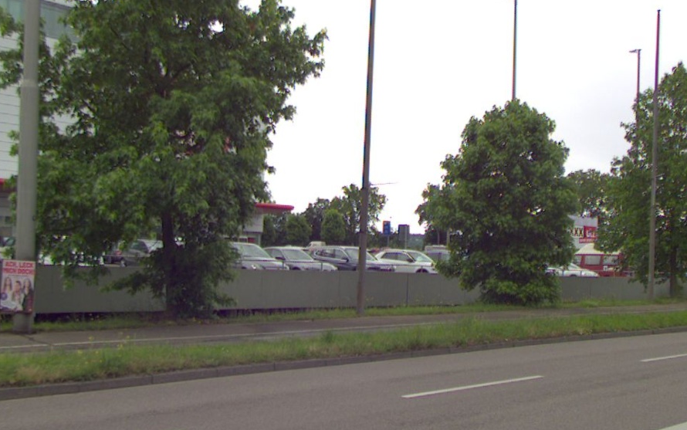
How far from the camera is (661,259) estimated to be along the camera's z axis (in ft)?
116

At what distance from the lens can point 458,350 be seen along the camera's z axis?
1397 cm

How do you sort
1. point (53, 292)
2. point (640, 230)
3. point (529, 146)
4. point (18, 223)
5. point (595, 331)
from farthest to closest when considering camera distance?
1. point (640, 230)
2. point (529, 146)
3. point (53, 292)
4. point (595, 331)
5. point (18, 223)

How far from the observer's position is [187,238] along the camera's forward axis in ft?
54.1

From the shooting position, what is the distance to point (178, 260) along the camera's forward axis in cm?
1633

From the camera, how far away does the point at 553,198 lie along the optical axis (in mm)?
24517

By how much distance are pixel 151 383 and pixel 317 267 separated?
18921 millimetres

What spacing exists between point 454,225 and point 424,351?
13686 millimetres

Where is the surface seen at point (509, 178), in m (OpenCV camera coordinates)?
(5.18, -1.08, 24.32)

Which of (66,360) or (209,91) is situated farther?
(209,91)

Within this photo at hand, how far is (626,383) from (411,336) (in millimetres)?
4155

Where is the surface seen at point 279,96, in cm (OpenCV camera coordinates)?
(-124, -216, 1469)

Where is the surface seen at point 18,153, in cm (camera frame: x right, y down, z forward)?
(-571, -104, 1331)

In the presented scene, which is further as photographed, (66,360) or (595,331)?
(595,331)

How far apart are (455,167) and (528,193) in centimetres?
249

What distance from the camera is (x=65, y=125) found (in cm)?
1617

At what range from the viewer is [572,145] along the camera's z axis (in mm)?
25871

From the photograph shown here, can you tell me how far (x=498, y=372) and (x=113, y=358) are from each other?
5.35 meters

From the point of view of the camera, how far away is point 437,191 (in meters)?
25.8

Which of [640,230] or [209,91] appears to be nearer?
[209,91]

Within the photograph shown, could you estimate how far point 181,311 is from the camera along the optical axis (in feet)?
55.5

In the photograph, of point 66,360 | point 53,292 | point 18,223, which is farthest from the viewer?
point 53,292

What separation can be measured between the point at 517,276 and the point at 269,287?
8.17 metres
